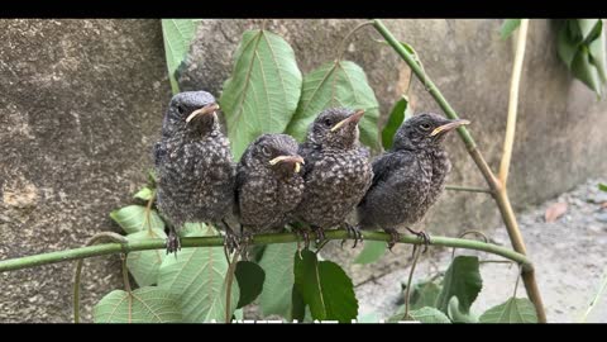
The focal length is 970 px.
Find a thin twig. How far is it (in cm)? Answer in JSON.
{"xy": [514, 103], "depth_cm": 107.3}
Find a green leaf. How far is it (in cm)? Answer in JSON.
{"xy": [259, 89], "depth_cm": 94.2}
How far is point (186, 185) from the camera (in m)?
0.768
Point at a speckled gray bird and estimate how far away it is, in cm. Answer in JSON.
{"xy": [194, 165], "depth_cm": 76.0}
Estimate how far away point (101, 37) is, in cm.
101.9
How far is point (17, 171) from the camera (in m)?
0.964
